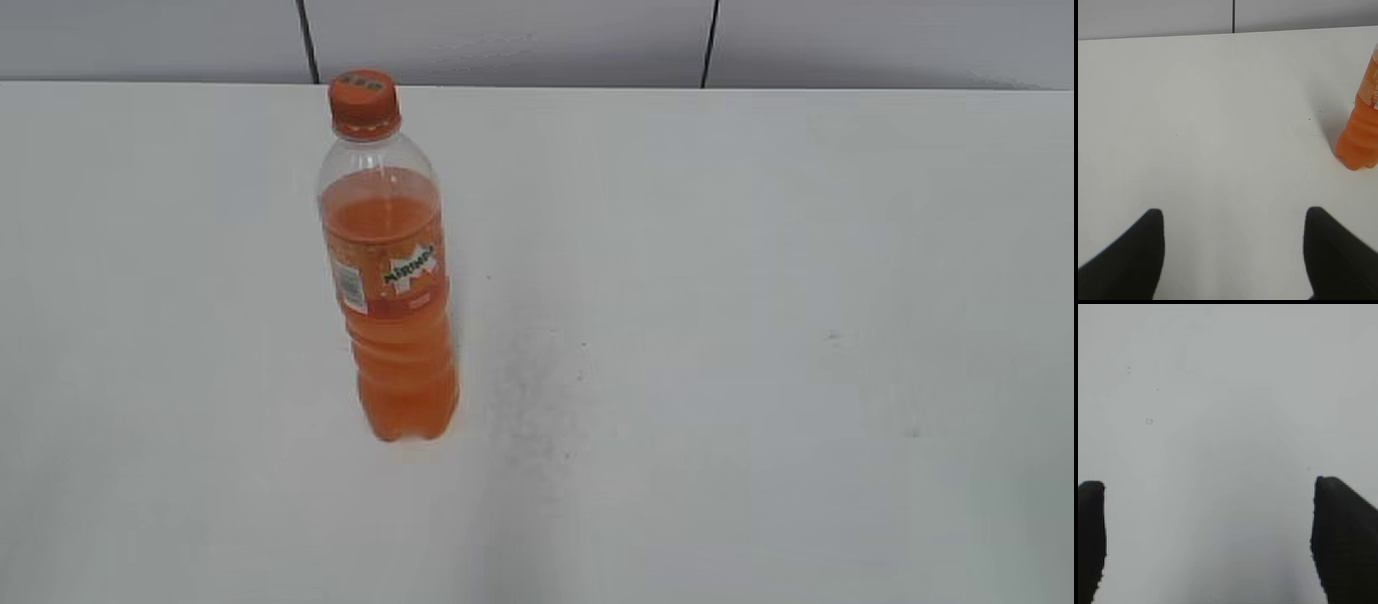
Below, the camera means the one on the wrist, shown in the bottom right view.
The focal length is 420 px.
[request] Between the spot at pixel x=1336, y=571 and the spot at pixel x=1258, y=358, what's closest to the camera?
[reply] spot at pixel x=1336, y=571
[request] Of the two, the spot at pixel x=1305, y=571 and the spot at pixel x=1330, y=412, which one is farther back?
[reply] spot at pixel x=1330, y=412
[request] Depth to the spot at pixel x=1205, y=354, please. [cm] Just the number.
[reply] 50.9
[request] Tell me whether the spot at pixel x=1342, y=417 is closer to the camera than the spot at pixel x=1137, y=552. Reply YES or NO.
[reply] NO
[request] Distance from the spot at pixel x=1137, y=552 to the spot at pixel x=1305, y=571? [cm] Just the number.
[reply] 14.6
